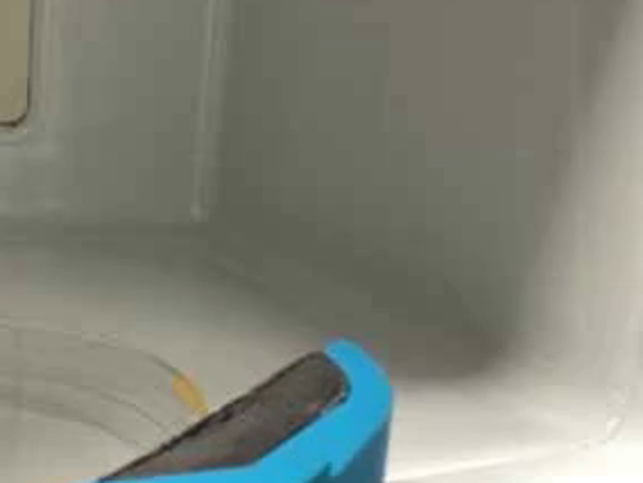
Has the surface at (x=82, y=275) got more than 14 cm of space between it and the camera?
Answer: yes
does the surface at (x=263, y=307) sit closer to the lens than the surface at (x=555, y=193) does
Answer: no
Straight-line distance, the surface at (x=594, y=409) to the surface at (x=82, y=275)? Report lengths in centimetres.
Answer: 17.6 cm
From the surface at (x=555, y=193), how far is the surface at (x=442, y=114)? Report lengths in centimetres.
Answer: 5.2 cm
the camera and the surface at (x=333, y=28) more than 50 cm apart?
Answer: no
